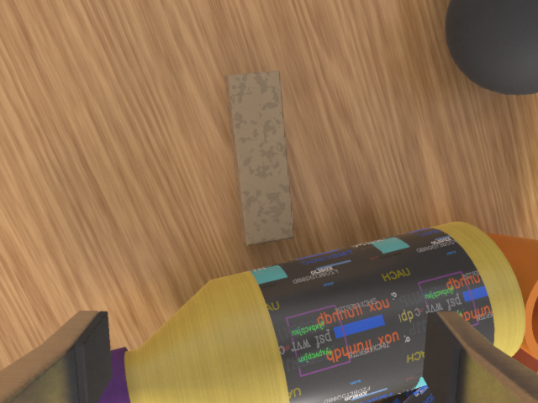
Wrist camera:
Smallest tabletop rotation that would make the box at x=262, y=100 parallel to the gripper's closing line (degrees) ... 84
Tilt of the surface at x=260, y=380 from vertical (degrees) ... 79
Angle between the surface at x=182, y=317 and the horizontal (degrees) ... 83
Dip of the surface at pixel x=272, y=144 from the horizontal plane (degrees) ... 0
